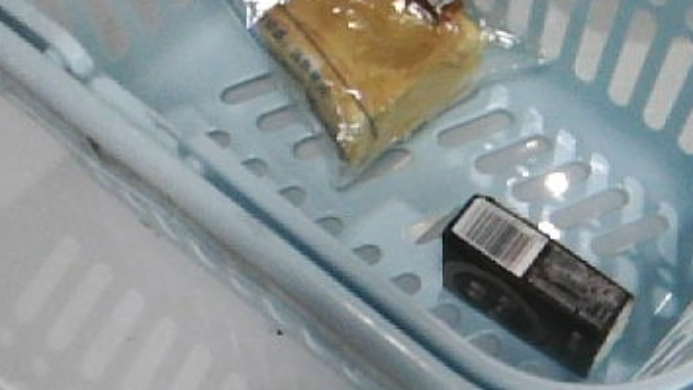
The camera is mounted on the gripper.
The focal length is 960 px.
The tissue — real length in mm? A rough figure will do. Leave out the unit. 75
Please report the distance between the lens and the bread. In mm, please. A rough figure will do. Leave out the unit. 399
